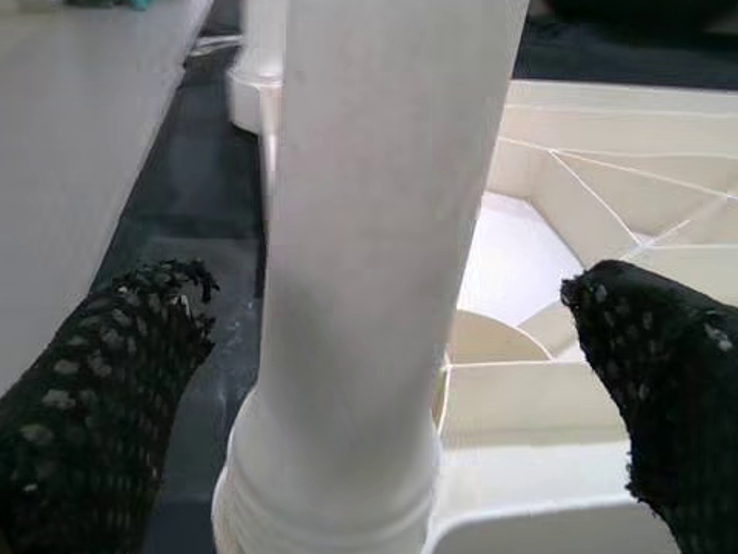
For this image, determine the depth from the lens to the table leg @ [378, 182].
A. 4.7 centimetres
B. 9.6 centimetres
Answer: B
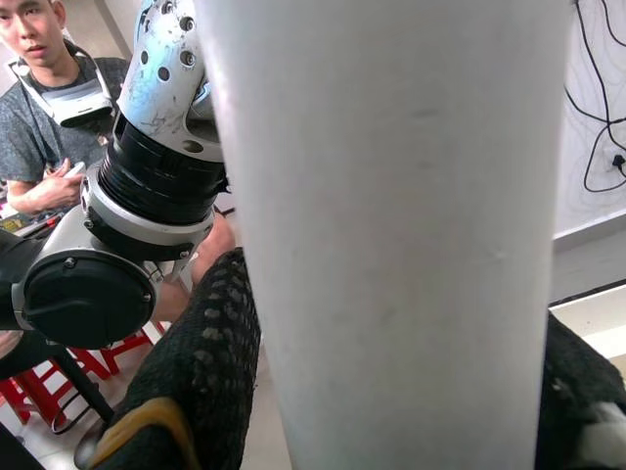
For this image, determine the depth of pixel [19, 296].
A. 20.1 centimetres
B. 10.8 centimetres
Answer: A
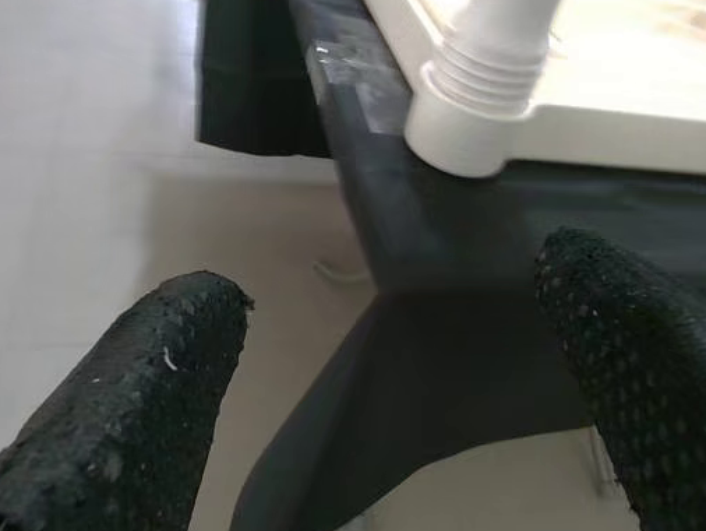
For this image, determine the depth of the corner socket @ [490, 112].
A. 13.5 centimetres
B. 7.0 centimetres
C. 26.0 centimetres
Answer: C
